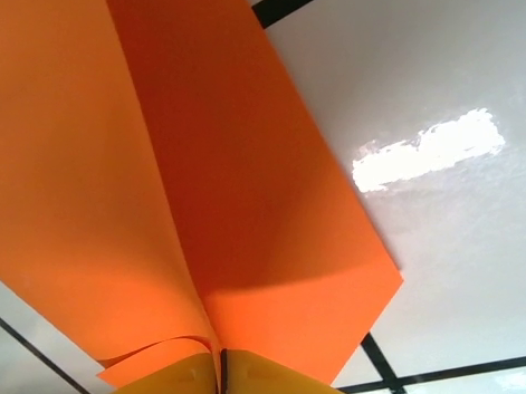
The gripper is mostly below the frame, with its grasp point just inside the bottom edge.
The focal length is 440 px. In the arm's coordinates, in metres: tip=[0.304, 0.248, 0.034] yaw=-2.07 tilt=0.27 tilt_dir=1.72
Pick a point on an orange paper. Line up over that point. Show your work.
Orange paper: at (134, 163)
Where the gripper would land: (236, 310)
Gap right in the picture ≈ -0.022 m
Gap up in the picture ≈ 0.040 m
Picture right, in the arm's axes = (cos(yaw), sin(yaw)) = (cos(-2.07), sin(-2.07)) = (-0.479, -0.878)
Picture up, in the arm's axes = (-sin(yaw), cos(yaw)) = (0.878, -0.479)
Move = gap right × picture right + gap up × picture up = -0.022 × (-0.479, -0.878) + 0.040 × (0.878, -0.479) = (0.046, 0.000) m
Goal = tip + move = (0.304, 0.248) + (0.046, 0.000) = (0.350, 0.248) m
Length of the move = √(0.046² + 0.000²) = 0.046 m
Lined up before moving (within 0.02 m)? 0.046 ≥ 0.02, so no
